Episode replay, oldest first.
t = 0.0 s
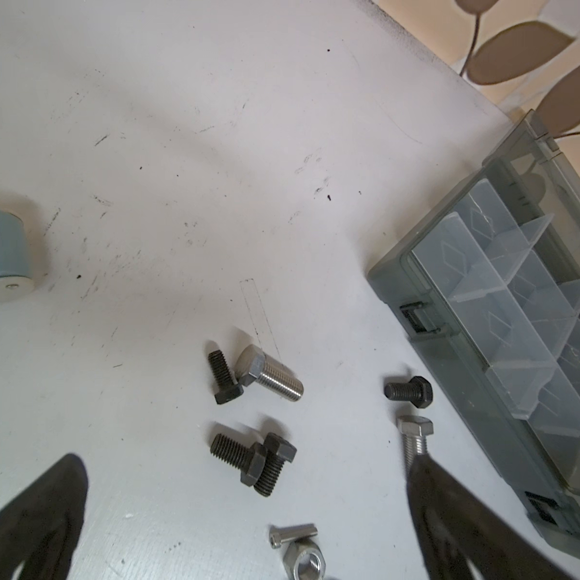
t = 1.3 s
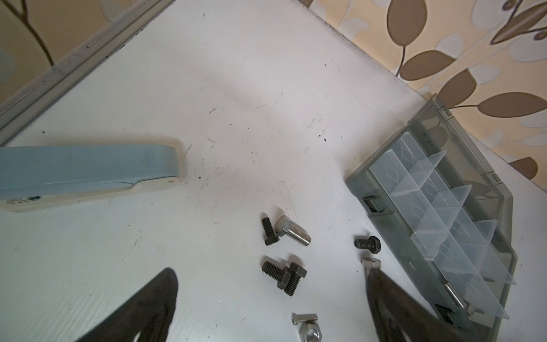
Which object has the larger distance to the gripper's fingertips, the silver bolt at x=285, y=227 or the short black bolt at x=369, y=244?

the short black bolt

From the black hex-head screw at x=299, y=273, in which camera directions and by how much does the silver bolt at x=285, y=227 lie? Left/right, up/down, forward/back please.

left 1.6 cm; up 5.2 cm; forward 1.0 cm

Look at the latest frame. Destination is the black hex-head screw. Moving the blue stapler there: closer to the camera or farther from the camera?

farther

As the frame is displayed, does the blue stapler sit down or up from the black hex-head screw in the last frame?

up

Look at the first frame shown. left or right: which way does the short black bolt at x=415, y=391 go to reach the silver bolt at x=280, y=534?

left

